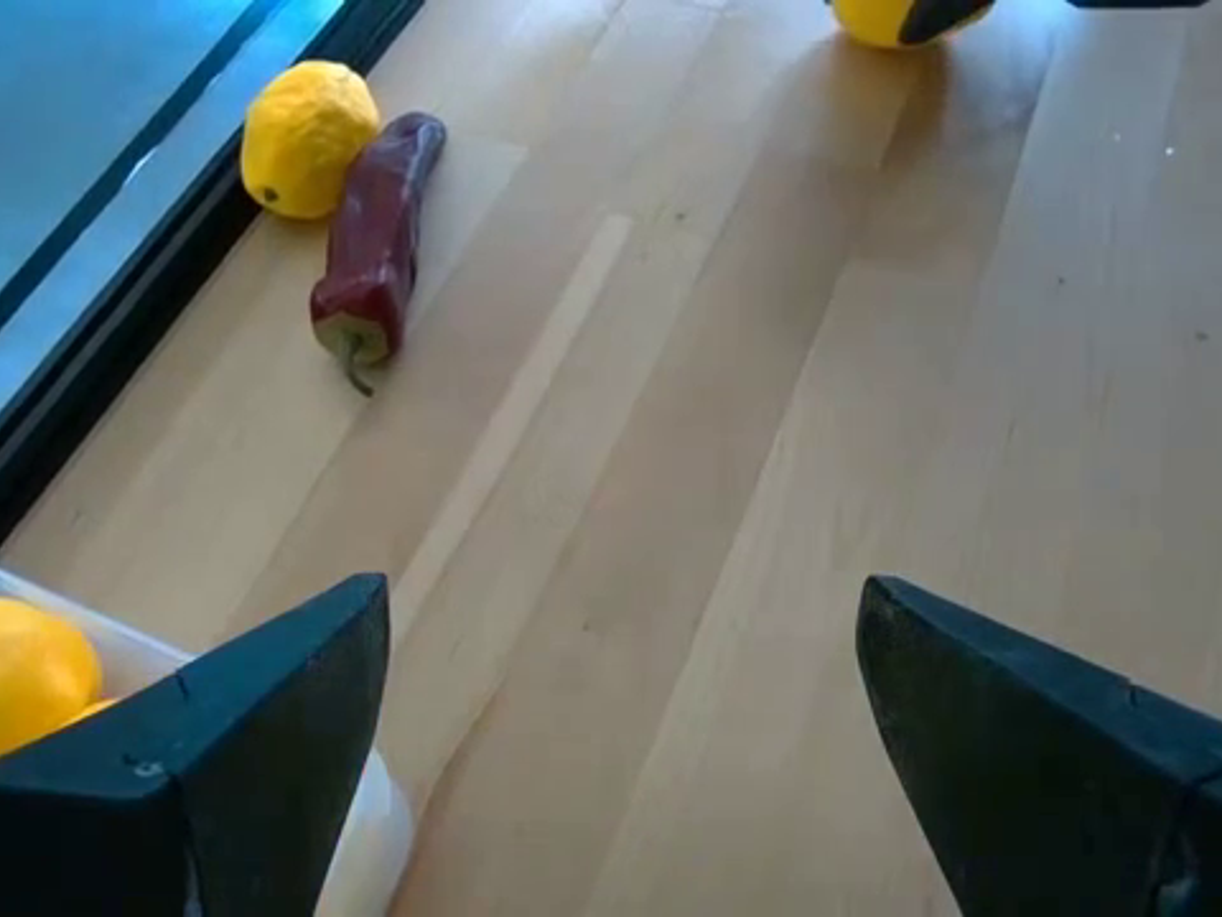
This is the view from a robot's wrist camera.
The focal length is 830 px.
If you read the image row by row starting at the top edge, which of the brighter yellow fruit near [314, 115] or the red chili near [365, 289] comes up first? the brighter yellow fruit
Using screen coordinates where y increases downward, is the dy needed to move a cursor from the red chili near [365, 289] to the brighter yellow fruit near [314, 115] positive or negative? negative
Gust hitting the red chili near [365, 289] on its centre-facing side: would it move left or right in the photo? left
